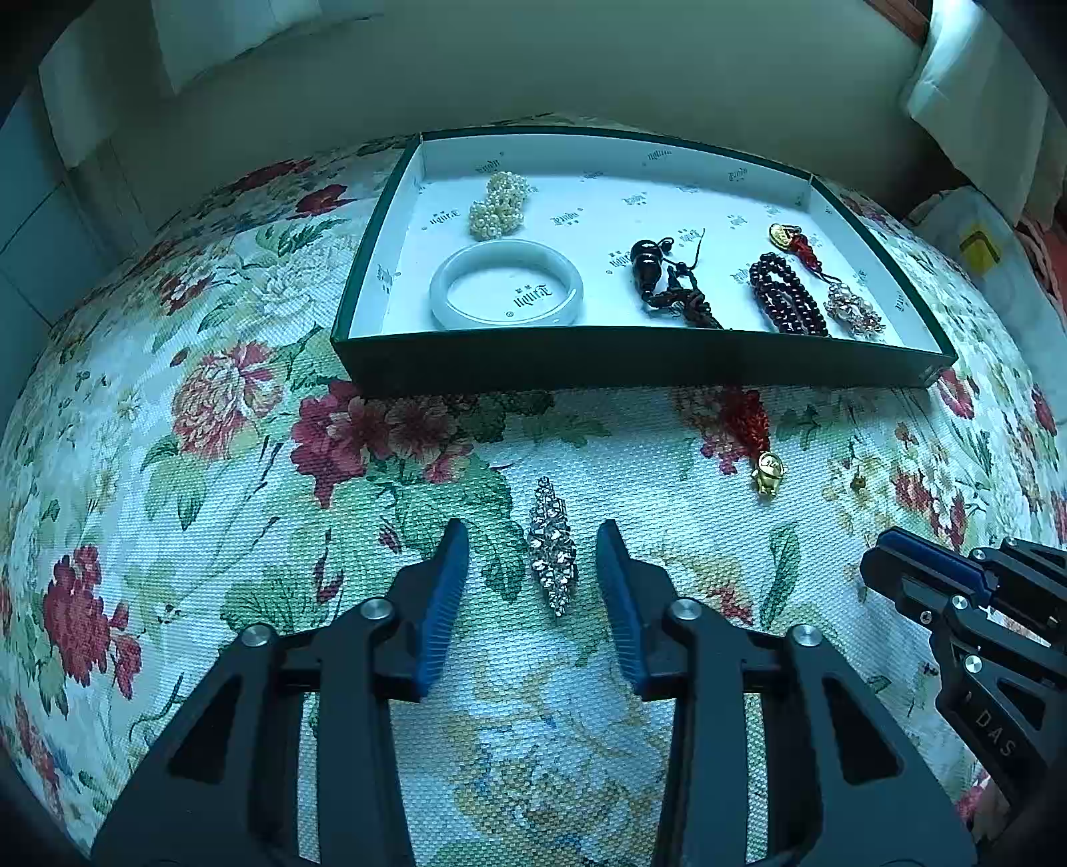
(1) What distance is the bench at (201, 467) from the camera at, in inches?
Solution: 5.3 in
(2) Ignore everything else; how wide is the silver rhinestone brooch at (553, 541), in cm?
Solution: 1.4 cm
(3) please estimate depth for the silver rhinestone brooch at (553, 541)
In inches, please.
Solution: 4.7 in
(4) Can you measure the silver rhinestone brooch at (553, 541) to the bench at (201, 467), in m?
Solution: 0.151 m
